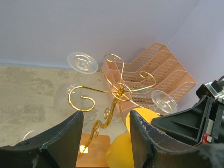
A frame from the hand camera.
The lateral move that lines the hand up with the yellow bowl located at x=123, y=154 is 2.4 centimeters to the right.
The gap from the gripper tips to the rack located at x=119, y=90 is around 21.3 centimeters.
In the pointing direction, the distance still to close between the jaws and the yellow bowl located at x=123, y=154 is 2.1 centimeters.
